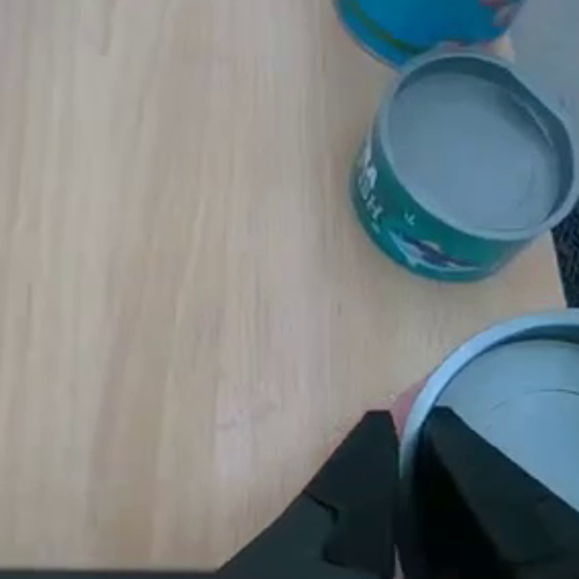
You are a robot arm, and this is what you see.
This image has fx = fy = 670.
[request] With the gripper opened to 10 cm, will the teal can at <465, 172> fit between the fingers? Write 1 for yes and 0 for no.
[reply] 1
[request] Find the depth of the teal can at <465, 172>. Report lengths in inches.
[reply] 7.5
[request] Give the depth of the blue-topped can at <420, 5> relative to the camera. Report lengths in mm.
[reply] 210
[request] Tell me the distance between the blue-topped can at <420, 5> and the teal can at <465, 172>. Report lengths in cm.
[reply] 6.2
